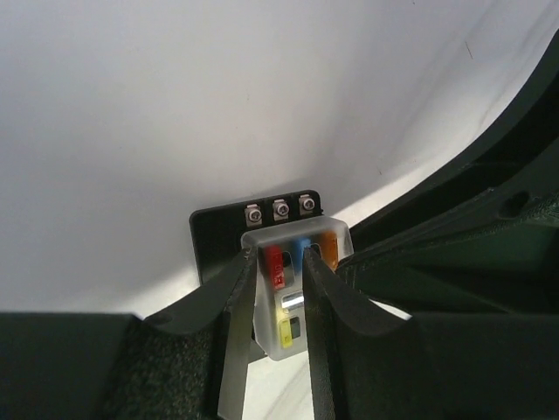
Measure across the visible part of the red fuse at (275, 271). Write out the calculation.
Real size ≈ 2.0 cm
Edge pixels: (272, 246), (278, 289)
Apparent size = √((278 - 272)² + (289 - 246)²) = 43 px
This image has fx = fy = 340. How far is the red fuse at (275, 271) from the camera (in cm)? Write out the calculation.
Depth = focal length × real size / apparent size = 340 × 2.0 / 43 = 15.8 cm
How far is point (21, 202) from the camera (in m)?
0.132
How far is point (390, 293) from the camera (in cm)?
14.2
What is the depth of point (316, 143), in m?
0.184
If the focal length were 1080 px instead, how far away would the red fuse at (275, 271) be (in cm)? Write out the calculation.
Depth = focal length × real size / apparent size = 1080 × 2.0 / 43 = 50.2 cm
